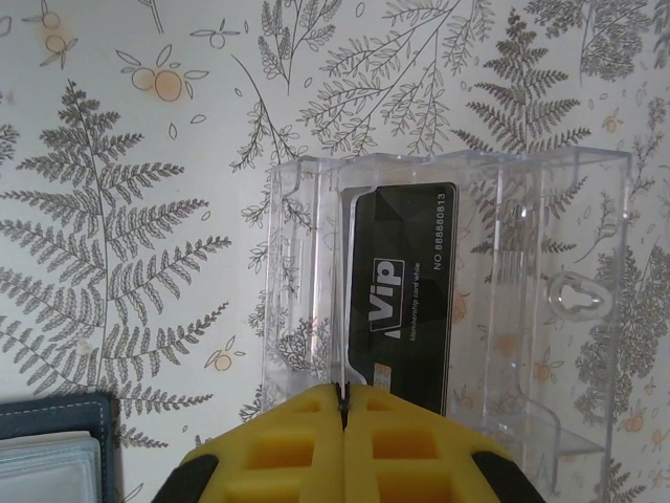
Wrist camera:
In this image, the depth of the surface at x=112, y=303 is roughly 7 inches.
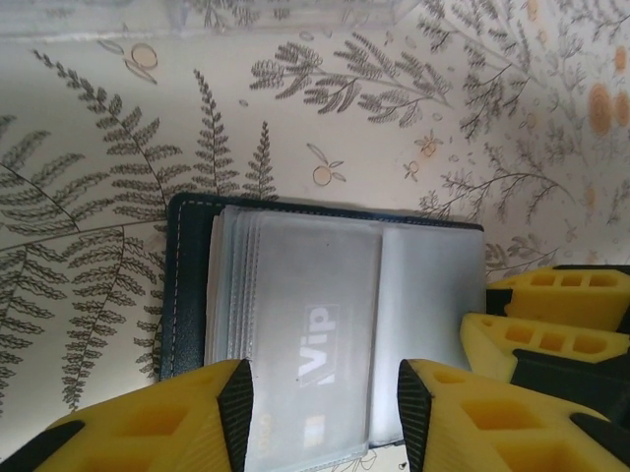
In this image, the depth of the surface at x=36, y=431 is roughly 4 inches.
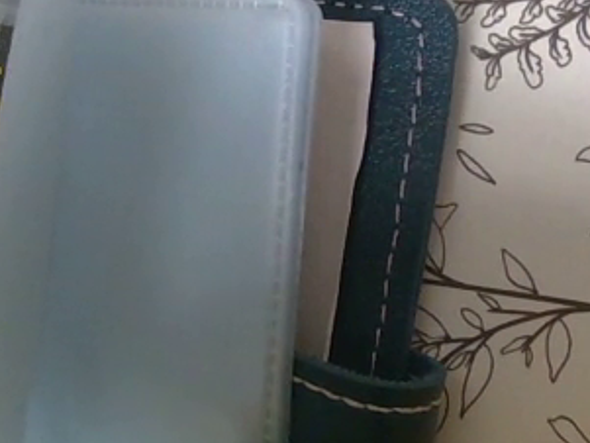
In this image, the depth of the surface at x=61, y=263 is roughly 4 inches.
